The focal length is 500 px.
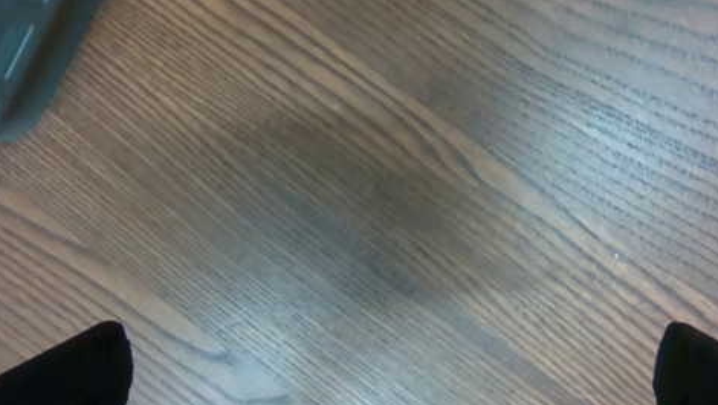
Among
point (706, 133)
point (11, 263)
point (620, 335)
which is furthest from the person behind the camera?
point (11, 263)

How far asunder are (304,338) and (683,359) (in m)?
0.202

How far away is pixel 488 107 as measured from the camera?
225mm

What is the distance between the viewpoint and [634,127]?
0.703 ft

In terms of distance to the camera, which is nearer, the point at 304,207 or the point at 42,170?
the point at 304,207

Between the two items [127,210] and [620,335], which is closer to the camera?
[620,335]

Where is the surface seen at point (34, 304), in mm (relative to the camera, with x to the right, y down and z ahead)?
(-181, 57, 289)

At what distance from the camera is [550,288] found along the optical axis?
9.20 inches

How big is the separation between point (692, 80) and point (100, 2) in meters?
0.284

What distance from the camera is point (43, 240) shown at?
0.922ft

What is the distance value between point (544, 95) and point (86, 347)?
200mm

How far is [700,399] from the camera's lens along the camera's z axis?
7.8 centimetres

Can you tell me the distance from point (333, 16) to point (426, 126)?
2.68 inches

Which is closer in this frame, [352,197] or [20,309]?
[352,197]

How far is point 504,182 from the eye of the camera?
0.751ft

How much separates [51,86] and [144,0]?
6.5 centimetres

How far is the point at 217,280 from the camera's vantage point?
0.265 metres

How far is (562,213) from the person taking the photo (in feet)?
0.743

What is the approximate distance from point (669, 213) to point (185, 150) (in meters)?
0.235

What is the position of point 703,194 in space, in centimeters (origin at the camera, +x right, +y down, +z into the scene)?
(15.5, -0.3, 21.4)

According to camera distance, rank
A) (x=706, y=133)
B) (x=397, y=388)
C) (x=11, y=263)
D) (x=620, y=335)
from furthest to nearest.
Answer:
1. (x=11, y=263)
2. (x=397, y=388)
3. (x=620, y=335)
4. (x=706, y=133)

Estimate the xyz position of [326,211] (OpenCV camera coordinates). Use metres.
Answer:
(-0.016, 0.004, 0.248)

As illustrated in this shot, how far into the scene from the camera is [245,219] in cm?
25.6
